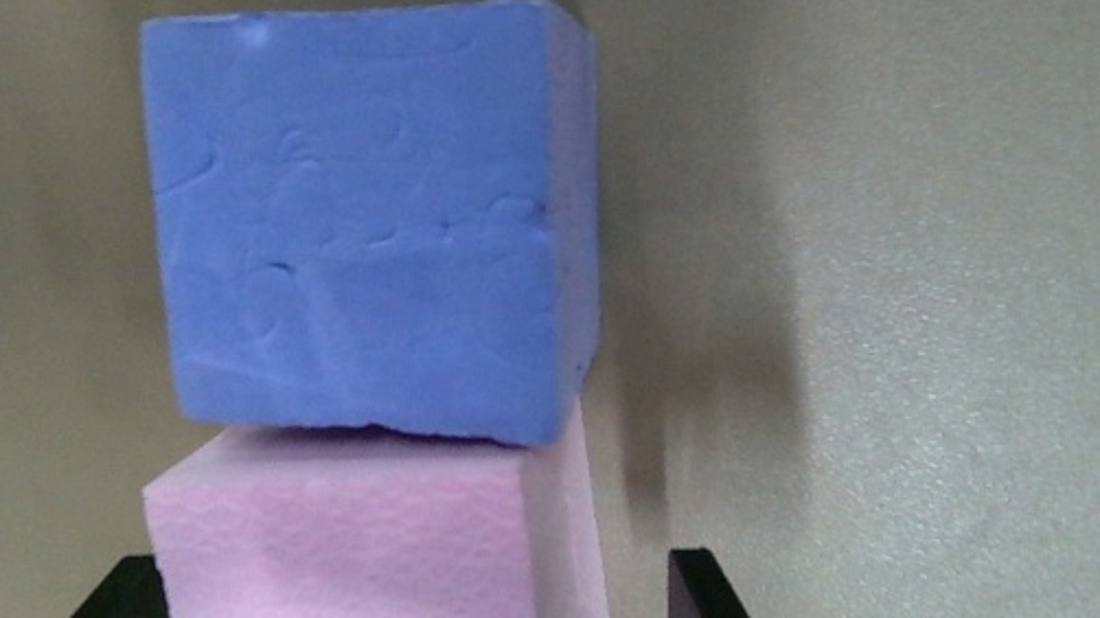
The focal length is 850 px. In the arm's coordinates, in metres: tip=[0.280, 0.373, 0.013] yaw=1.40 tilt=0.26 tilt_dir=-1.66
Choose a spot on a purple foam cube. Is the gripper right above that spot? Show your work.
Purple foam cube: at (362, 239)
Where the gripper would land: (420, 562)
Gap right in the image ≈ 0.006 m (as if seen from straight overhead; perspective puts the point's pixel left of the landing spot)
Gap up in the image ≈ 0.068 m
Image right, in the arm's axes = (cos(yaw), sin(yaw)) = (cos(1.40), sin(1.40)) = (0.170, 0.985)
Image up, in the arm's axes = (-sin(yaw), cos(yaw)) = (-0.985, 0.170)
Move = gap right × image right + gap up × image up = 0.006 × (0.170, 0.985) + 0.068 × (-0.985, 0.170) = (-0.066, 0.017) m
Goal = tip + move = (0.280, 0.373) + (-0.066, 0.017) = (0.214, 0.390) m
Distance to move = √((-0.066)² + 0.017²) = 0.068 m
Lined up (within 0.02 m)? 0.068 ≥ 0.02, so no
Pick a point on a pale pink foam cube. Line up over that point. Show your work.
Pale pink foam cube: at (373, 614)
Where the gripper would land: (420, 562)
Gap right in the image ≈ 0.005 m (as if seen from straight overhead; perspective puts the point's pixel left of the landing spot)
Gap up in the image ≈ 0.013 m (as if seen from straight overhead; perspective puts the point's pixel below the landing spot)
Image right, in the arm's axes = (cos(yaw), sin(yaw)) = (cos(1.40), sin(1.40)) = (0.170, 0.985)
Image up, in the arm's axes = (-sin(yaw), cos(yaw)) = (-0.985, 0.170)
Move = gap right × image right + gap up × image up = 0.005 × (0.170, 0.985) + 0.013 × (-0.985, 0.170) = (-0.012, 0.007) m
Goal = tip + move = (0.280, 0.373) + (-0.012, 0.007) = (0.268, 0.380) m
Distance to move = √((-0.012)² + 0.007²) = 0.014 m
Lined up already (within 0.02 m)? 0.014 < 0.02, so yes
